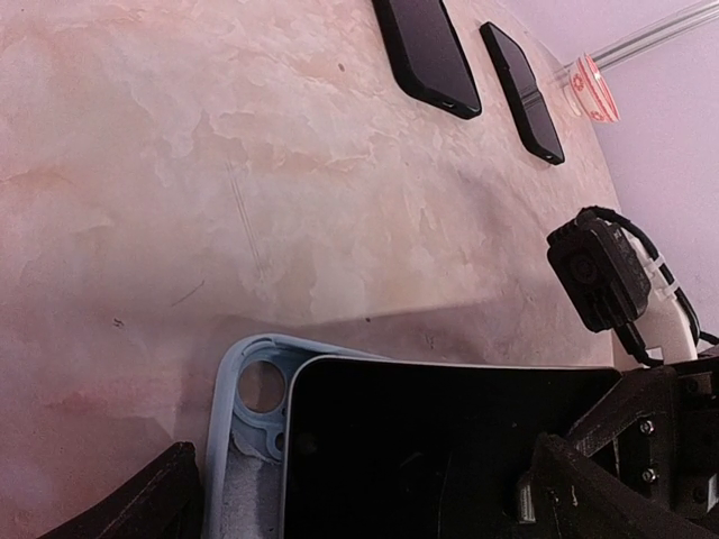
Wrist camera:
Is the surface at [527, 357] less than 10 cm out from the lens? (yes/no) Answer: No
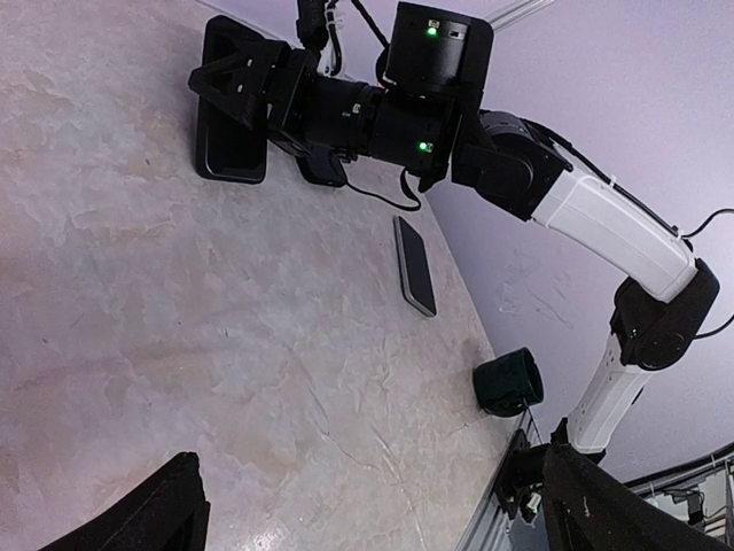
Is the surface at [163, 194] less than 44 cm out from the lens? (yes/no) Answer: Yes
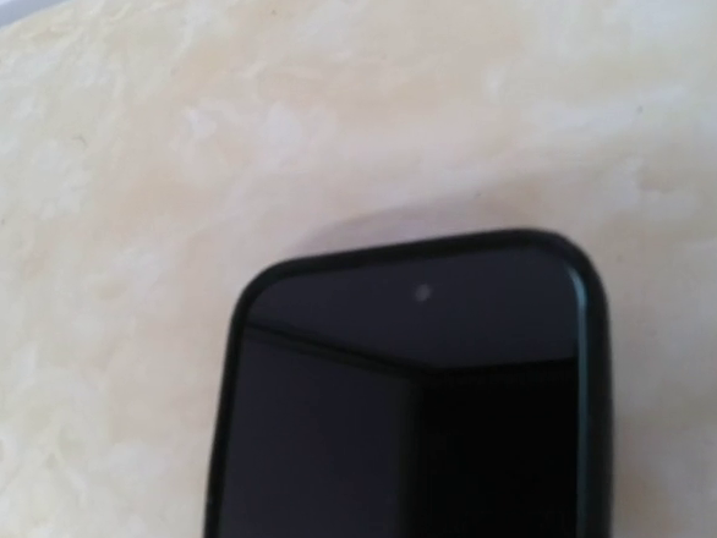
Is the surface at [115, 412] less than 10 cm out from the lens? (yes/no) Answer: No
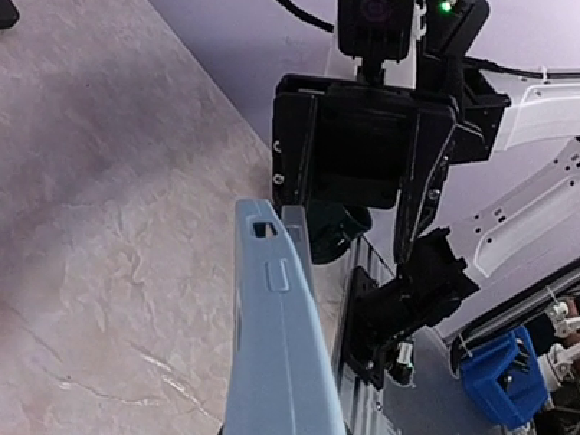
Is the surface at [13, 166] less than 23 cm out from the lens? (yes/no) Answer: No
